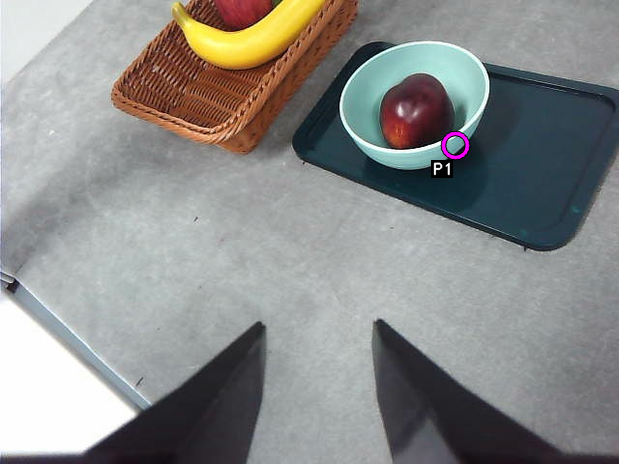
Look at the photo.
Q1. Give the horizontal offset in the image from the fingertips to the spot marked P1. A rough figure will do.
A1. right: 11 cm

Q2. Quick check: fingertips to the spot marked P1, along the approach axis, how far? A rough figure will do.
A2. roughly 24 cm

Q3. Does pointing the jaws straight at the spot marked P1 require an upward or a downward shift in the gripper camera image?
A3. up

